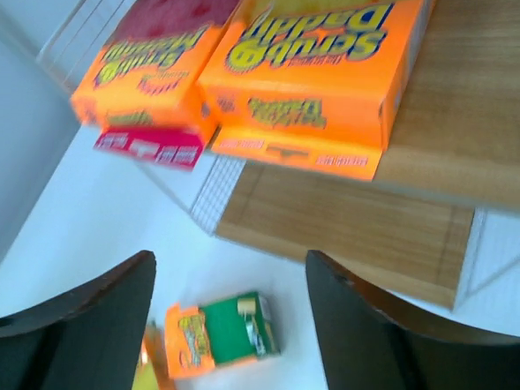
Question: Placing a thin print of this photo face down on a lightbox and looking down through the paper, which side would the magenta pack at (151, 148) appear on: left or right?
Answer: right

Question: In Hebrew reading order, which of the orange pack at (317, 66) or the magenta pack at (151, 148) would be read first?
Answer: the orange pack

